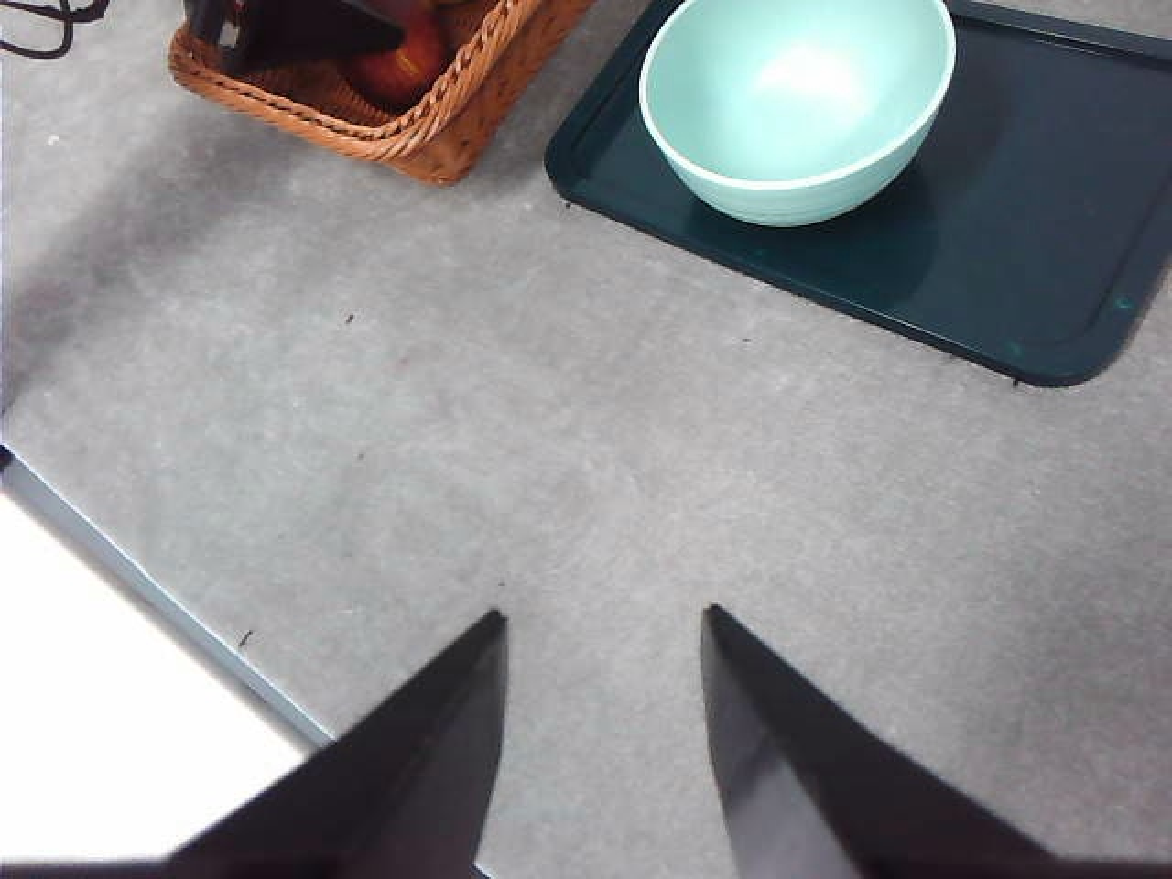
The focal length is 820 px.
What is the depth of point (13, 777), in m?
0.362
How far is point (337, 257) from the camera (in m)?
0.431
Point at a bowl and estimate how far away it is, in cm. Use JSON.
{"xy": [788, 108], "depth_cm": 37.9}
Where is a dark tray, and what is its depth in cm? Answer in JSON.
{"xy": [1015, 248], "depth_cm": 32.8}
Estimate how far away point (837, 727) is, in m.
0.086
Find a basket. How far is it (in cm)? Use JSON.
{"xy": [502, 41], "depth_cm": 37.5}
